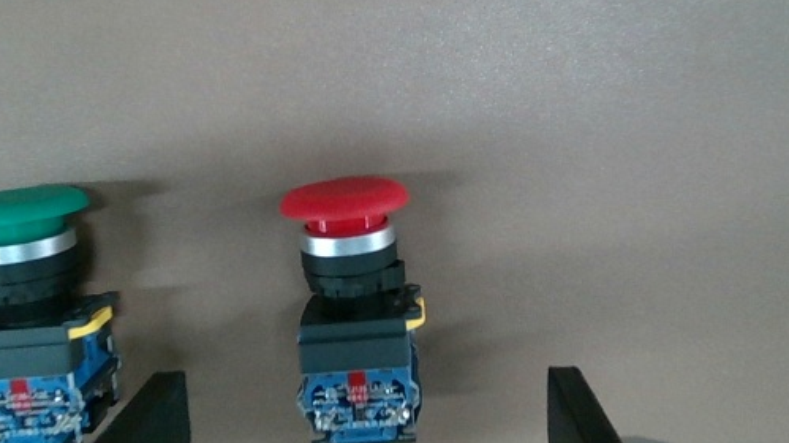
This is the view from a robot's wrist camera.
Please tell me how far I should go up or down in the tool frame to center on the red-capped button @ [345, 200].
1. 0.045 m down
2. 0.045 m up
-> 2
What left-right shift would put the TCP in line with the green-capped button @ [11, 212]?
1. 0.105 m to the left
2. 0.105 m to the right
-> 1
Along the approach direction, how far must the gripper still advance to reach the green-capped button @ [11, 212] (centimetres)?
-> 1.9 cm
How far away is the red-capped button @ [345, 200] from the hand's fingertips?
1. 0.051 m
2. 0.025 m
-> 1
